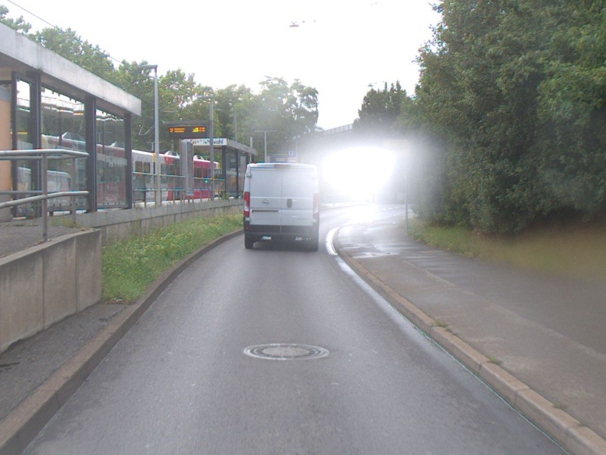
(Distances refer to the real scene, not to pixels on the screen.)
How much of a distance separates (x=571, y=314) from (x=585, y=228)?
8.50 m

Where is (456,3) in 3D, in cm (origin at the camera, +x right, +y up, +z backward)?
(349, 484, -1908)

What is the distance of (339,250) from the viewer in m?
22.5

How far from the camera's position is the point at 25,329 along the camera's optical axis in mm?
7559

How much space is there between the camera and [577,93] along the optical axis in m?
12.9

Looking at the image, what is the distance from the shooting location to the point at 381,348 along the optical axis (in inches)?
335

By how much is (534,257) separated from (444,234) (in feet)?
24.4

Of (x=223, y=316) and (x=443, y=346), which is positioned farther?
(x=223, y=316)

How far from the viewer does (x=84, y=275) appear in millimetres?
9668

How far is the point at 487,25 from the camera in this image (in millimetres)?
17991

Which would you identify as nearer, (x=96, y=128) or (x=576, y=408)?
(x=576, y=408)

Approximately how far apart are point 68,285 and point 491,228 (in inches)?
492

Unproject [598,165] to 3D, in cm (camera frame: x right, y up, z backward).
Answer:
(540, 108, -1546)

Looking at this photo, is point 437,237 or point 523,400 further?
point 437,237

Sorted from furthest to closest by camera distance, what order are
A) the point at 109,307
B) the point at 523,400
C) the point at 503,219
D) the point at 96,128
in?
the point at 503,219 → the point at 96,128 → the point at 109,307 → the point at 523,400

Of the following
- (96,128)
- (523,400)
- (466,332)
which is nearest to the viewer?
(523,400)

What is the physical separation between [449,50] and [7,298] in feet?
49.9

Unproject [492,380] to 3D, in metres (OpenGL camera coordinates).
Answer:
(1.54, -1.18, -6.95)

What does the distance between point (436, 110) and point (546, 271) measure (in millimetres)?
8842

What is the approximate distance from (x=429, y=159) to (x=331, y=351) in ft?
62.3

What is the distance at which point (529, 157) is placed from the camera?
17.9m

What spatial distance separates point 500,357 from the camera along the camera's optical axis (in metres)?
7.32

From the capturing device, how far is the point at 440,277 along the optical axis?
13969 millimetres
